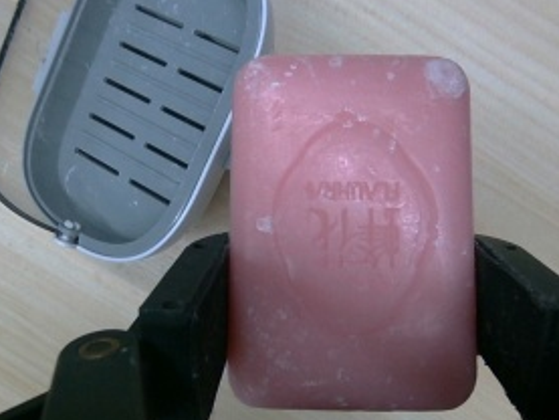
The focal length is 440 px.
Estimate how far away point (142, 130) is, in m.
0.18
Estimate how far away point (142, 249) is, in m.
0.17
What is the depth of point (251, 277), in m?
0.09
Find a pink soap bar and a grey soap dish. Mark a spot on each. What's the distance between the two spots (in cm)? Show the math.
Pink soap bar: at (352, 309), depth ≈ 8.7 cm
Grey soap dish: at (105, 114), depth ≈ 18.3 cm
Difference across the image ≈ 11.5 cm
Depth difference = 18.3 − 8.7 = 9.6 cm
Total distance = √(difference across the image² + depth difference²) = √(11.5² + 9.6²) = 15.0 cm
